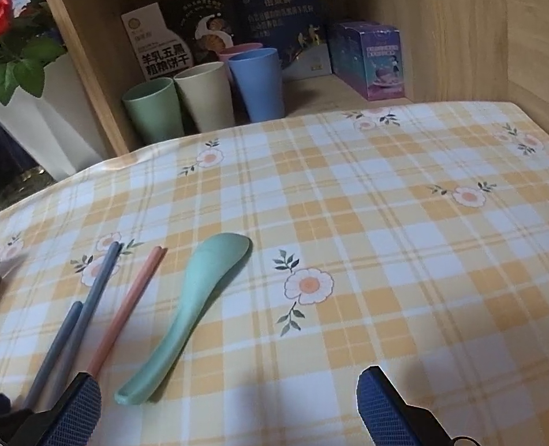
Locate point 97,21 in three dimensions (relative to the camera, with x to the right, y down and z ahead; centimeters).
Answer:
(-21.9, -28.4, 38.1)

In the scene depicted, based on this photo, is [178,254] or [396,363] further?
[178,254]

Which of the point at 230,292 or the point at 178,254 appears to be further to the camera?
the point at 178,254

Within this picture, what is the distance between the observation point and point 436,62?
39.6 cm

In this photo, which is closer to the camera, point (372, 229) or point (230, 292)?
point (230, 292)

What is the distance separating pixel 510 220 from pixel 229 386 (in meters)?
0.24

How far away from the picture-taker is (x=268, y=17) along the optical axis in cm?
57.8

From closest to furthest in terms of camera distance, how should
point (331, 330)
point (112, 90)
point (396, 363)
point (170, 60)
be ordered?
1. point (396, 363)
2. point (331, 330)
3. point (112, 90)
4. point (170, 60)

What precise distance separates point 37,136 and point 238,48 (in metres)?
0.33

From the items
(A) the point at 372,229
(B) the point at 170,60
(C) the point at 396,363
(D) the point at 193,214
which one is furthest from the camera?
(B) the point at 170,60

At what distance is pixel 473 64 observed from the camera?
0.39 metres

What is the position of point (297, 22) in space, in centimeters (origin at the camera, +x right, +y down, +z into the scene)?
(5.3, -37.6, 59.2)

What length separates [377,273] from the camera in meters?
0.22

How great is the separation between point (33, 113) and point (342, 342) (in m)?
0.43

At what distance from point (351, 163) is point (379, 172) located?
31mm

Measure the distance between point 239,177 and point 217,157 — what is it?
0.202 ft

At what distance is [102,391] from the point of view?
0.18 m

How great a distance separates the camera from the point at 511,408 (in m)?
0.13

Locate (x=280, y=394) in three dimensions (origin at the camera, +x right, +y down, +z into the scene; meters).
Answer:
(0.005, 0.083, 0.161)

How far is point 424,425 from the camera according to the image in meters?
0.07

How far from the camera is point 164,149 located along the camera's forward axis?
40.9 centimetres

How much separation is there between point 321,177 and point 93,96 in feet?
0.91

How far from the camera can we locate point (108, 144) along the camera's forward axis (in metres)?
0.45
